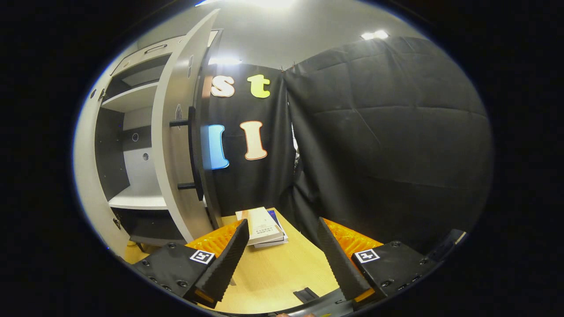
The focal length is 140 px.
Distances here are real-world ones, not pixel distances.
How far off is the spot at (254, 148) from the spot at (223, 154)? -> approximately 24.0 cm
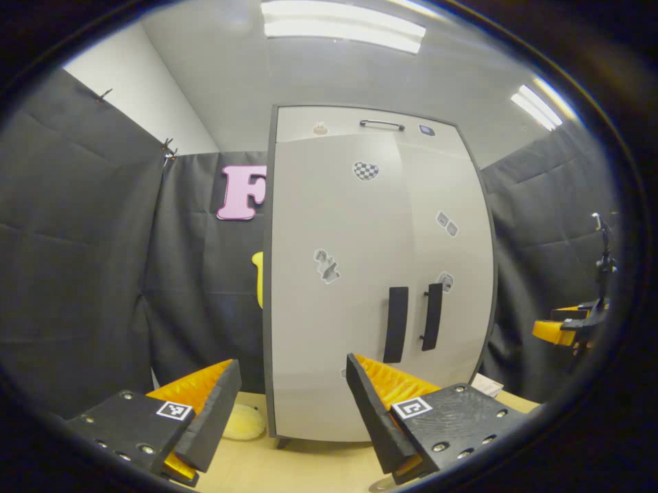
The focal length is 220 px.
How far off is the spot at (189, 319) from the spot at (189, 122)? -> approximately 225.0 cm
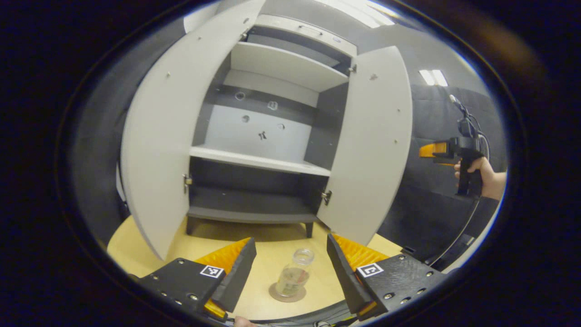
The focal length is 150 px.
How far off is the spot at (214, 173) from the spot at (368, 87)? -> approximately 77.0 cm
